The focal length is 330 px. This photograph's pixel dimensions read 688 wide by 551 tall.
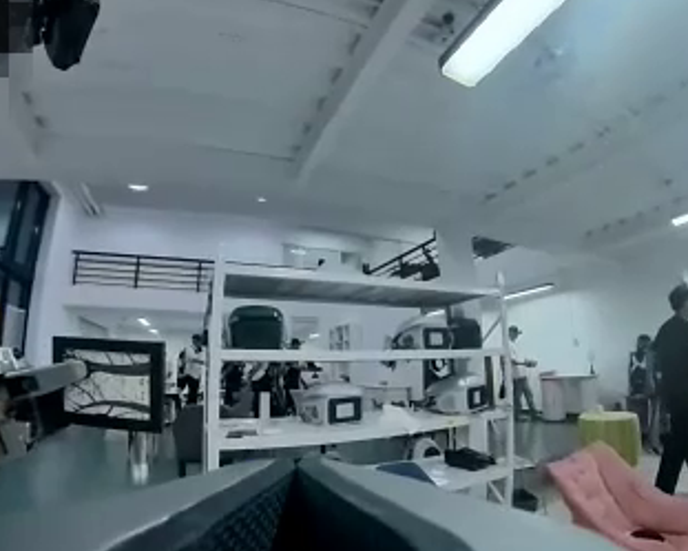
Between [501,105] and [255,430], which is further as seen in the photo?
[501,105]

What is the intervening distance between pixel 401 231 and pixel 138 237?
6372 millimetres

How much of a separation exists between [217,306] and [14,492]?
3138 millimetres

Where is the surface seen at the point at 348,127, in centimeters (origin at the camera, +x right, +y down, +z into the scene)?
(4.5, -101.5, 220.3)

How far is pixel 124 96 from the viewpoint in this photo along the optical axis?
1.64 m

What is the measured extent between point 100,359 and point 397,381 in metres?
5.20

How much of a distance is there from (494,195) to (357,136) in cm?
163.4

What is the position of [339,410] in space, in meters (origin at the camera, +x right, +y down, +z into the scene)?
(-0.014, 0.769, 1.814)

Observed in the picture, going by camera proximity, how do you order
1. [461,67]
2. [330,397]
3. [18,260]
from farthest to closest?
[18,260] > [330,397] > [461,67]

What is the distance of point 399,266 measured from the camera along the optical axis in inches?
323.20

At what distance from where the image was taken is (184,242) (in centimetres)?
740.0

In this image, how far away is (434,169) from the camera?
2.75 m

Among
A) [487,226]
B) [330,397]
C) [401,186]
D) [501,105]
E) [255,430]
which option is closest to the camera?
[255,430]

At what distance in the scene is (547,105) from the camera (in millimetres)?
1953

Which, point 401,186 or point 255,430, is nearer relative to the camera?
point 255,430

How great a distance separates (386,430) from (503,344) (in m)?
1.11

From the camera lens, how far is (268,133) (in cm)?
219.1

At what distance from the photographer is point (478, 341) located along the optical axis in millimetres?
2377

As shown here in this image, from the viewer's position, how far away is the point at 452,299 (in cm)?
252.5

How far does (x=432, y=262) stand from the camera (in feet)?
24.73

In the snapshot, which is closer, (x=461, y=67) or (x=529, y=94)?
(x=461, y=67)

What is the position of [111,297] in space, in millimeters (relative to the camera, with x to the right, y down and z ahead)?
(-5399, 467, 6645)

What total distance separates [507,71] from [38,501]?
4.93 meters
